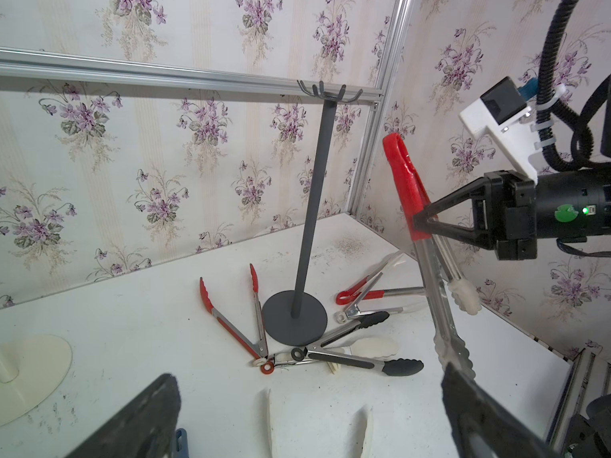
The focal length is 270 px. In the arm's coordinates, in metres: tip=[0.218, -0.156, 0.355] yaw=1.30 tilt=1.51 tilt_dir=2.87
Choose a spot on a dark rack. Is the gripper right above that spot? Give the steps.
Dark rack: at (313, 205)
Going straight down, the gripper lands: below the image
Error right in the image ≈ 0.014 m
Error up in the image ≈ 0.338 m
Image right, in the arm's axes = (cos(yaw), sin(yaw)) = (cos(1.30), sin(1.30)) = (0.267, 0.964)
Image up, in the arm's axes = (-sin(yaw), cos(yaw)) = (-0.964, 0.267)
Move = error right × image right + error up × image up = 0.014 × (0.267, 0.964) + 0.338 × (-0.964, 0.267) = (-0.322, 0.104) m
New position = tip + move = (0.218, -0.156) + (-0.322, 0.104) = (-0.104, -0.052) m
Length of the move = √((-0.322)² + 0.104²) = 0.338 m
Lined up (within 0.02 m)? 0.338 ≥ 0.02, so no
